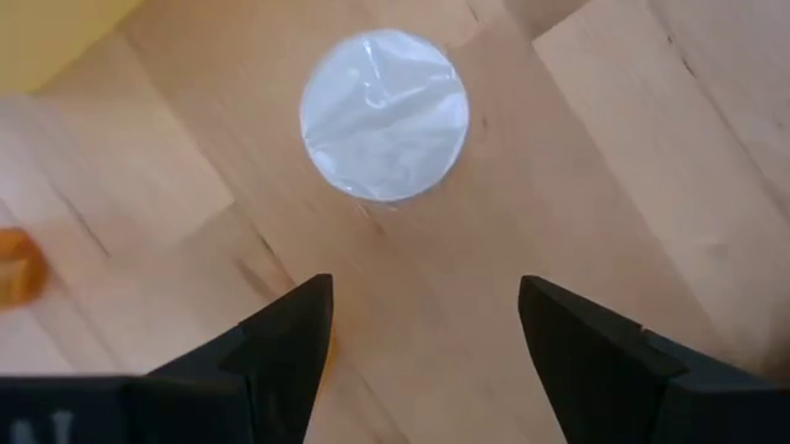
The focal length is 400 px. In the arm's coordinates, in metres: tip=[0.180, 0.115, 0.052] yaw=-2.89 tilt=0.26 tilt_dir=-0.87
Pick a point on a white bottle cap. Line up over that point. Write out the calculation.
White bottle cap: pixel (384, 115)
Where the gripper would land: (434, 245)
Gap right in the image ~ -0.020 m
Gap up in the image ~ 0.054 m
Image right, in the arm's axes = (cos(yaw), sin(yaw)) = (cos(-2.89), sin(-2.89)) = (-0.969, -0.249)
Image up, in the arm's axes = (-sin(yaw), cos(yaw)) = (0.249, -0.969)
Move = gap right * image right + gap up * image up = -0.020 * (-0.969, -0.249) + 0.054 * (0.249, -0.969) = (0.033, -0.047) m
Goal = tip + move = (0.180, 0.115) + (0.033, -0.047) = (0.213, 0.068) m
Distance to move = sqrt(0.033**2 + (-0.047)**2) = 0.057 m
Already lined up (within 0.02 m)? 0.057 >= 0.02, so no
